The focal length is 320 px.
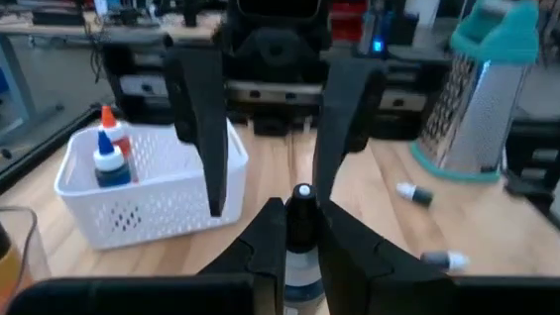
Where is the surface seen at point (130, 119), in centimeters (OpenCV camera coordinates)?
(-9.0, -2.3, 19.0)

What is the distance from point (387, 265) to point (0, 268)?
269 mm

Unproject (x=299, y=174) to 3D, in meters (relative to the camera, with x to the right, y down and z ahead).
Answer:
(0.030, 0.026, 0.487)

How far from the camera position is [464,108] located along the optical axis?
0.46 m

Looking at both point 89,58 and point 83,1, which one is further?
point 89,58

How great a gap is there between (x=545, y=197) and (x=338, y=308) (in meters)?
0.53

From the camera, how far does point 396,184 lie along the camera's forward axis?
47.4 centimetres

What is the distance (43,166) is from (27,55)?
4.42 metres

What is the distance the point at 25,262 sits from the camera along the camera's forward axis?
216 millimetres

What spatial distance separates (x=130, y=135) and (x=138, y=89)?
0.26 m

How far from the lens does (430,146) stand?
1.708 feet

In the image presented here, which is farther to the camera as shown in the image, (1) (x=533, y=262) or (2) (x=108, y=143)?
(1) (x=533, y=262)

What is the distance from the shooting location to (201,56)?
0.15 m

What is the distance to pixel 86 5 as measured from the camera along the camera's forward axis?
212.8 centimetres

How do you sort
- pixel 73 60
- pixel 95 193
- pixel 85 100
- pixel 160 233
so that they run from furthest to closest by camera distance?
pixel 73 60
pixel 85 100
pixel 160 233
pixel 95 193

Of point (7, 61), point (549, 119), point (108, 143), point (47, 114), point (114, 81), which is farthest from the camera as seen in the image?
point (47, 114)

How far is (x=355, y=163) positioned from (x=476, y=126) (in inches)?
7.01

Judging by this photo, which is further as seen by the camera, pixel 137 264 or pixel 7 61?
pixel 7 61

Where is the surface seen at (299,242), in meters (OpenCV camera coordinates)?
(0.006, 0.027, 0.103)

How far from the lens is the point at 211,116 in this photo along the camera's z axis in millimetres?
142

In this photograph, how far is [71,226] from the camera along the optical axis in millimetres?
372

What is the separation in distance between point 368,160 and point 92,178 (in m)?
0.40

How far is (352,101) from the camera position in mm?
153
